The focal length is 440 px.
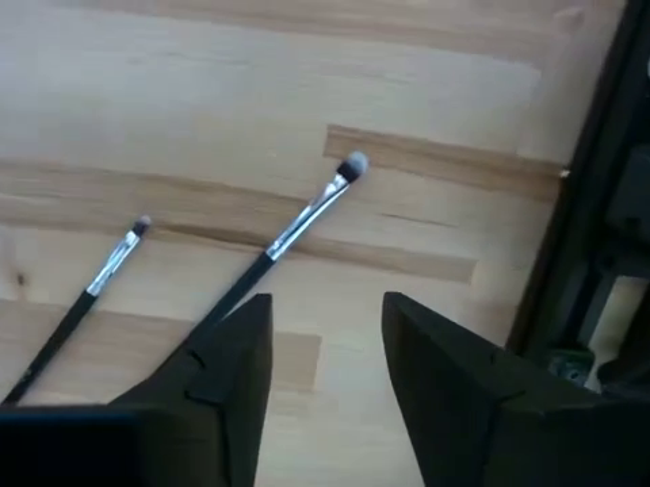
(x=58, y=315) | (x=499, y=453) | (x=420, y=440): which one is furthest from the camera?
(x=58, y=315)

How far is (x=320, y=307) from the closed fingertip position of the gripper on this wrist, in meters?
0.076

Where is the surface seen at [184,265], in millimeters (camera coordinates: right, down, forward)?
(-56, 9, 173)

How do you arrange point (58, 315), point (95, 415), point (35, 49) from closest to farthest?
point (95, 415) → point (35, 49) → point (58, 315)

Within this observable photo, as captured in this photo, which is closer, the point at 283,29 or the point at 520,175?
the point at 283,29

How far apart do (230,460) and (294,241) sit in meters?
0.117

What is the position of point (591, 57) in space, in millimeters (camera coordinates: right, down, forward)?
(96, -67, 164)

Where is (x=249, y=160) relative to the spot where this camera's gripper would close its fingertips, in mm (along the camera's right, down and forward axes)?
(-31, -49, 53)

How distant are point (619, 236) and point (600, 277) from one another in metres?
0.019

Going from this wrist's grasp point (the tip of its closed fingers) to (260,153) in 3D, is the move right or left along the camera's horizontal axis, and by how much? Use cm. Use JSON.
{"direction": "left", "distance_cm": 2.7}

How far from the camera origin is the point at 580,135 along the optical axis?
0.172 m

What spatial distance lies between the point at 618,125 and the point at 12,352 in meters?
0.248

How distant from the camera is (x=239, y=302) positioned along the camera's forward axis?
179 millimetres

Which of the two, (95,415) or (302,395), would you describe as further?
(302,395)

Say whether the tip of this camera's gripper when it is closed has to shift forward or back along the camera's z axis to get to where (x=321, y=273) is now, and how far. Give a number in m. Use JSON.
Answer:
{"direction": "forward", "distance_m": 0.070}

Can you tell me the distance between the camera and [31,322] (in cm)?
17.3

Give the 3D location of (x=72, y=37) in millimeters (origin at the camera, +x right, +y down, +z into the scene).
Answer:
(-86, -70, 143)

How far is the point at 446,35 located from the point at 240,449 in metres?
0.148

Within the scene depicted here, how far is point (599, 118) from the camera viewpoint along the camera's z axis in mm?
163

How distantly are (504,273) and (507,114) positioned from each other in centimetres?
6.5

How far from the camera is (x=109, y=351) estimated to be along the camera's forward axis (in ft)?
0.593

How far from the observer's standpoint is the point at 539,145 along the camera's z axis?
17.3 cm

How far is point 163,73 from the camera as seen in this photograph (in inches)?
5.89

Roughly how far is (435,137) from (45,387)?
19.3 centimetres

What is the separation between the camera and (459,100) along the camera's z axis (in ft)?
0.538

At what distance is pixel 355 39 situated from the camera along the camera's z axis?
153 mm

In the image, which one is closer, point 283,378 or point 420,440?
point 420,440
